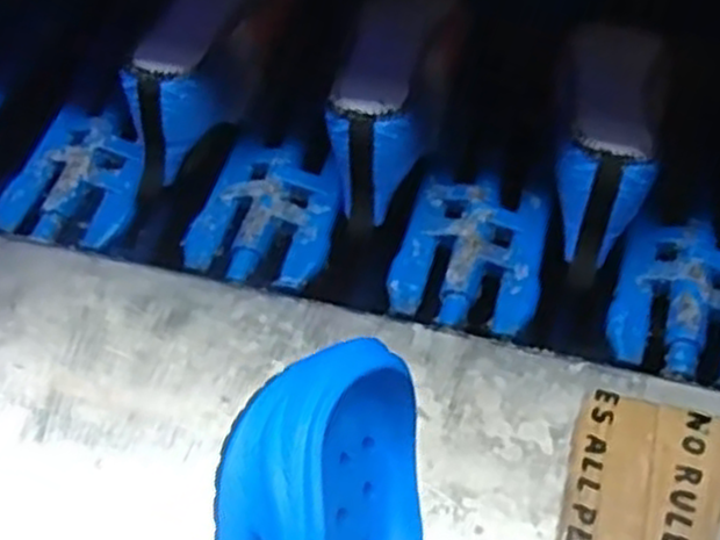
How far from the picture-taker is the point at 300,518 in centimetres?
27.7

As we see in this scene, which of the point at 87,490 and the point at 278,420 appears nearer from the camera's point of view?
the point at 278,420

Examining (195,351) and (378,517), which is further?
(195,351)

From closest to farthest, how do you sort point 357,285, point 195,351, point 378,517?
point 378,517 → point 195,351 → point 357,285

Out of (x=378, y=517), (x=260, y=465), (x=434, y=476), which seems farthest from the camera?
(x=434, y=476)

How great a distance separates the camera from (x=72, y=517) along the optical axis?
47.5 centimetres

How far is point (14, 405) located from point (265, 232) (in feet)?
0.631

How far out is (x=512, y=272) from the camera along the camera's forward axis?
587mm

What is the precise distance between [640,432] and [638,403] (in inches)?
0.70

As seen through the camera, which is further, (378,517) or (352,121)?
(352,121)

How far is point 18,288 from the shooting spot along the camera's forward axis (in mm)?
566

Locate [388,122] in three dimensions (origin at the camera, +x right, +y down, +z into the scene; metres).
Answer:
(0.018, -0.091, 0.553)

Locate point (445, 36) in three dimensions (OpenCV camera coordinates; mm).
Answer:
(62, -170, 648)

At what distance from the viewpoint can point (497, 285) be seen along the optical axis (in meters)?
0.586

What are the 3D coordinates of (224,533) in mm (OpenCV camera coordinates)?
(-43, 84, 287)

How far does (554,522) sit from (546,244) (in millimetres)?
206

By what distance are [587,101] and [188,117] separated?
0.263 meters

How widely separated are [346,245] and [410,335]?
0.320ft

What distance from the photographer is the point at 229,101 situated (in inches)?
25.28

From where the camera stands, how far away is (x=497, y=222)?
0.610m

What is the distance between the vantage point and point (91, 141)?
667 millimetres

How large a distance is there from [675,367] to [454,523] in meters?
0.179

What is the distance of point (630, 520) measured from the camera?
1.471 feet
